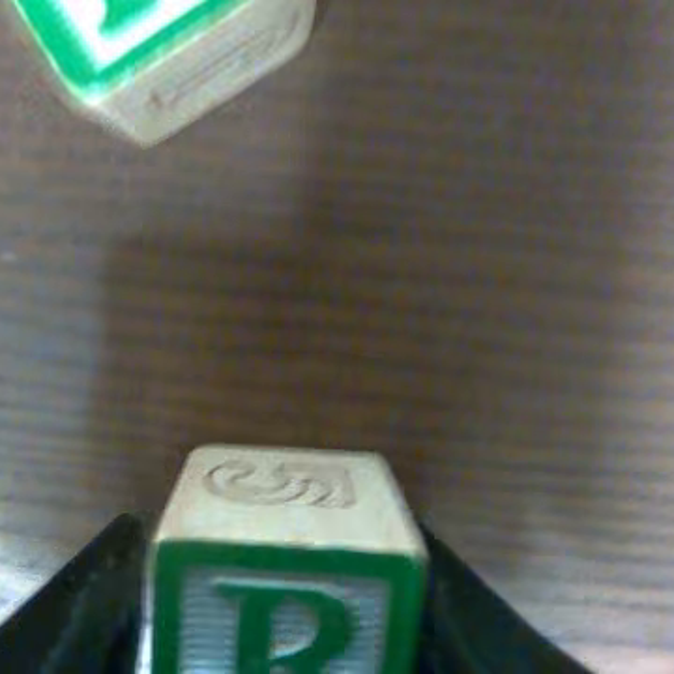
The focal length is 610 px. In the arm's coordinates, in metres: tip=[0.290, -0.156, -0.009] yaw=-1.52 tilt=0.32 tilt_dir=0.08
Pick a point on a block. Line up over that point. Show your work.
Block: pixel (285, 562)
Where the gripper would land: (254, 552)
Offset right in the picture ≈ 0.004 m
Offset up in the picture ≈ 0.014 m
Picture right, in the arm's axes = (cos(yaw), sin(yaw)) = (cos(-1.52), sin(-1.52)) = (0.051, -0.999)
Picture up, in the arm's axes = (-sin(yaw), cos(yaw)) = (0.999, 0.051)
Move = offset right * picture right + offset up * picture up = 0.004 * (0.051, -0.999) + 0.014 * (0.999, 0.051) = (0.014, -0.003) m
Goal = tip + move = (0.290, -0.156) + (0.014, -0.003) = (0.304, -0.159) m
Length of the move = sqrt(0.014^2 + (-0.003)^2) = 0.014 m
Lined up to begin with (within 0.02 m)? 0.014 < 0.02, so yes
